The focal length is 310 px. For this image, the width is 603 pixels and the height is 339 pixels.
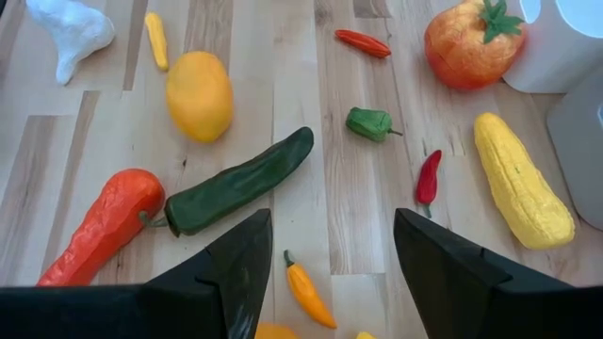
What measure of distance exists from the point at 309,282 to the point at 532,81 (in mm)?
275

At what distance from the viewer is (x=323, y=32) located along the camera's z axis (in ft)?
1.05

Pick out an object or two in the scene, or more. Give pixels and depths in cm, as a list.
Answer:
- orange chili [308, 291]: 22.2 cm
- cucumber [237, 182]: 22.9 cm

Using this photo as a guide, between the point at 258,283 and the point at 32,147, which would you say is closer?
the point at 258,283

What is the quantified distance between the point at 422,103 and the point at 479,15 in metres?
0.08

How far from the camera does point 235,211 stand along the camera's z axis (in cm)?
25.1

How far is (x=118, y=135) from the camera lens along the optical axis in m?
0.27

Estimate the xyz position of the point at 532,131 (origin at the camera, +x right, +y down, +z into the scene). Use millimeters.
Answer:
(217, -38, 290)

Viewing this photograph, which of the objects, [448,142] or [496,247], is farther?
[448,142]

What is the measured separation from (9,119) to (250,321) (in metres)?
0.33

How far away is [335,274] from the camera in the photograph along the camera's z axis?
23.9 cm

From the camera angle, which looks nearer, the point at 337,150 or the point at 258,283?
the point at 258,283

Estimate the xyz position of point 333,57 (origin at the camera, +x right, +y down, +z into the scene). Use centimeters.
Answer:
(2.8, -11.5, 31.0)

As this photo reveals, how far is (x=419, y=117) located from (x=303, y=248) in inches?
6.44

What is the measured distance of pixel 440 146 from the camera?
28.1 cm

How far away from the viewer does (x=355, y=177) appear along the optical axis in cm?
26.7

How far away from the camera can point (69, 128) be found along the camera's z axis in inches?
10.64

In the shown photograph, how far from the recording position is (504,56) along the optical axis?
0.827 feet
